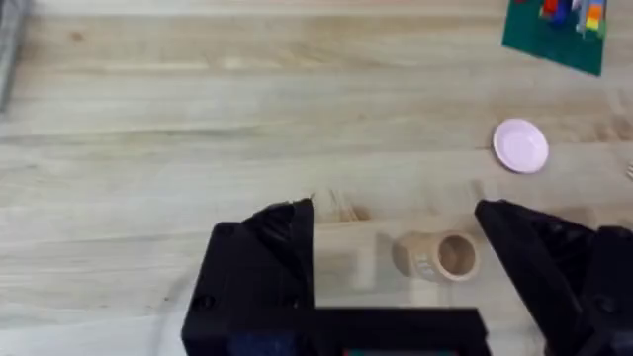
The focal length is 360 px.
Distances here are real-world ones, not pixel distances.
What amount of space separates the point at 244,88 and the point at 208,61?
0.215 ft

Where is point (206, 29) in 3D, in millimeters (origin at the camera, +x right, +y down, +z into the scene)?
(-154, -219, 518)

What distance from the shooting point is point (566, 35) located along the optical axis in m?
0.572

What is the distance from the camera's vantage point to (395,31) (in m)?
0.549

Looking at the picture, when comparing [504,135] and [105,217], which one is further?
[504,135]

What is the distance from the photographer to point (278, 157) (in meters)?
0.474

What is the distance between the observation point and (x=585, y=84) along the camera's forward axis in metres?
0.555

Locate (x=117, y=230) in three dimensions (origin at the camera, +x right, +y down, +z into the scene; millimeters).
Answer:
(-234, 59, 429)

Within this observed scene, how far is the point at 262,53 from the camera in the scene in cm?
51.5

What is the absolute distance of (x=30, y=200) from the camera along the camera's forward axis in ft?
1.406

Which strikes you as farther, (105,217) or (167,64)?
(167,64)

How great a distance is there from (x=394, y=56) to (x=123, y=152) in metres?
0.398

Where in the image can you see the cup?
(445,258)

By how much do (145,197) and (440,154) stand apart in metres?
0.390

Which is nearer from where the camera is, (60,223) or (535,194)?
(60,223)

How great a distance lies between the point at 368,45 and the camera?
537mm

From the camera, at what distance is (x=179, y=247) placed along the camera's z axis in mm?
431

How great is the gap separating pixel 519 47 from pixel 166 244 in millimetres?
586
